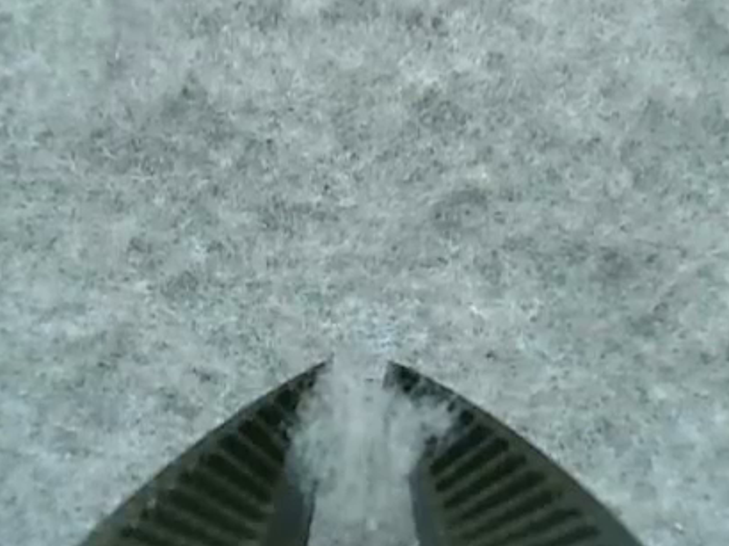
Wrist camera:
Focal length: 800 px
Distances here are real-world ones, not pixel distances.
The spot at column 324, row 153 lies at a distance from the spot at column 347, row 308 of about 3 centimetres.
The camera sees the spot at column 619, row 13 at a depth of 14 centimetres.
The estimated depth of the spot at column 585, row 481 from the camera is 13 centimetres.
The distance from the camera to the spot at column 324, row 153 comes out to 14 centimetres.
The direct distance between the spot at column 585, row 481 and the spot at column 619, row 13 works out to 8 centimetres.
